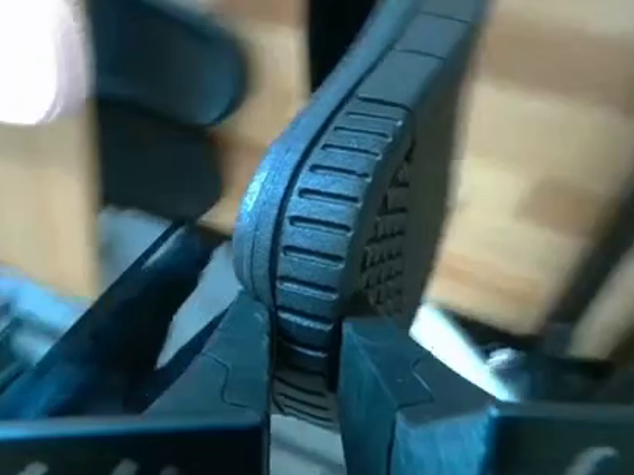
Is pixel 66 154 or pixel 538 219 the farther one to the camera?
pixel 538 219

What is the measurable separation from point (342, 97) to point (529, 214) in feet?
1.012

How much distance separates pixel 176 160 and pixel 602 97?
1.023 feet

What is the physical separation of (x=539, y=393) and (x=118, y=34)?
16.74 inches

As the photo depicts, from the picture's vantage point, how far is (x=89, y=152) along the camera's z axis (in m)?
0.285

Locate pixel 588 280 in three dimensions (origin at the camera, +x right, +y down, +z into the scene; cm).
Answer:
(19.4, 3.1, 38.9)

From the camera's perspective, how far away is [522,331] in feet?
1.423

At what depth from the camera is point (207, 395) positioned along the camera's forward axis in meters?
0.062

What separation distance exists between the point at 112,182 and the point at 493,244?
317mm

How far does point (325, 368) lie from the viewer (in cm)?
9.6

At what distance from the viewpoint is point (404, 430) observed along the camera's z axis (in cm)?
6.3

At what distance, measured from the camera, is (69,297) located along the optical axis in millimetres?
357

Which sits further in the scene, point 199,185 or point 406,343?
point 199,185

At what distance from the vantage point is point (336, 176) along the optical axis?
99 millimetres

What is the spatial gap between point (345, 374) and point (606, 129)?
32.0 centimetres

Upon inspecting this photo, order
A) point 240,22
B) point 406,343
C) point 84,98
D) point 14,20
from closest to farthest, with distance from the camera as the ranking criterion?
1. point 406,343
2. point 14,20
3. point 84,98
4. point 240,22

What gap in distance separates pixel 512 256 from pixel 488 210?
4.3 cm

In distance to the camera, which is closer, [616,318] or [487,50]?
[487,50]

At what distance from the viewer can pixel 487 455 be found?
0.150ft

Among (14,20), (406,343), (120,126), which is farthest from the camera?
(120,126)

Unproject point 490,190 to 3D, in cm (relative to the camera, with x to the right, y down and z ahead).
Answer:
(12.4, -3.5, 38.0)

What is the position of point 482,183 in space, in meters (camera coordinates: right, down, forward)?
(0.118, -0.039, 0.379)

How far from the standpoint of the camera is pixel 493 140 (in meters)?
0.361
